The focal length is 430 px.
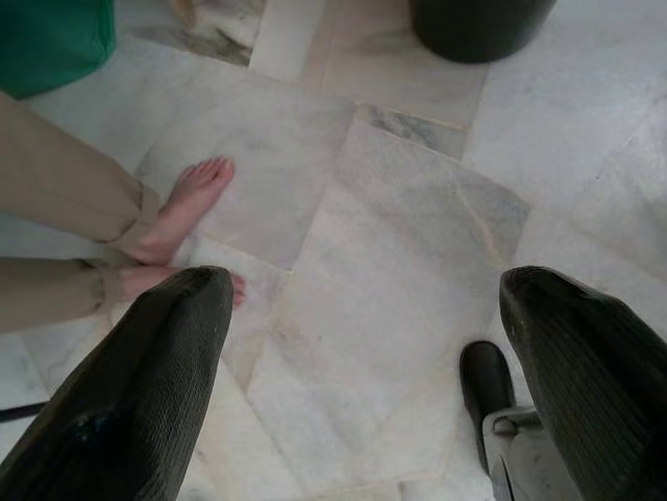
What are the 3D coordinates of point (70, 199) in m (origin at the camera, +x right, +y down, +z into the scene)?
(-0.331, -0.061, 0.514)

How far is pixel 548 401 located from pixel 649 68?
2.633ft

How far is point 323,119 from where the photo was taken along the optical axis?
0.745 meters

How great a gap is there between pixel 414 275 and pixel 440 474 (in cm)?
30.2

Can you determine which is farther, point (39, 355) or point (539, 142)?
point (39, 355)

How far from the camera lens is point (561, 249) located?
2.120ft

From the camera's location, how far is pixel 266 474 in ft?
2.216

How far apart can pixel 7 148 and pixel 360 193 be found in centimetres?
47.1

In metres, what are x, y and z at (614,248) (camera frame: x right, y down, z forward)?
(0.419, -0.001, 0.636)

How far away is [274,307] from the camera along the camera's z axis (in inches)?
27.96

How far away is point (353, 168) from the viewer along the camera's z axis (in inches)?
28.38

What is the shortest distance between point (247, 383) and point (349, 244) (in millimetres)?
287

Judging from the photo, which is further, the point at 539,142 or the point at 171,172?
the point at 171,172

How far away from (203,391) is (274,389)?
25.28 inches

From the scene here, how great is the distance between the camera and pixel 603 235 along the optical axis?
64.1 centimetres

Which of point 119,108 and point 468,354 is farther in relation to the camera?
point 119,108

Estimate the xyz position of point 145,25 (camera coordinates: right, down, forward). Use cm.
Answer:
(-39.7, -46.0, 85.8)

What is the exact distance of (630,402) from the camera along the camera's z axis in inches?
2.32

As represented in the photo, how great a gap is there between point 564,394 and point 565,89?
2.444 feet

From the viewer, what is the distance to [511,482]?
1.250 ft

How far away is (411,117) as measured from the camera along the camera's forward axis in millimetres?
717
